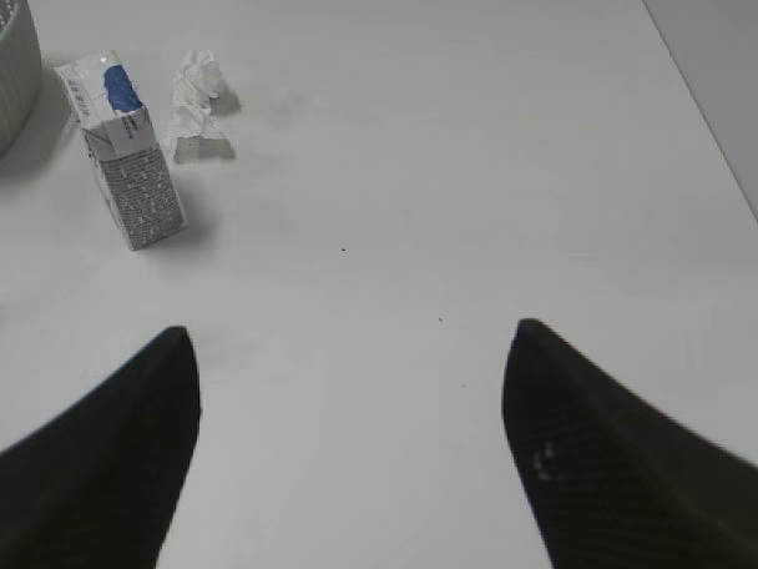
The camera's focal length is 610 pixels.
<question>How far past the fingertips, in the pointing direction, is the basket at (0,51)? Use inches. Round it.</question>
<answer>about 13 inches</answer>
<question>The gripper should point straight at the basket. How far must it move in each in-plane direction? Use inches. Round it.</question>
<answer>9 inches left, then 1 inch up</answer>
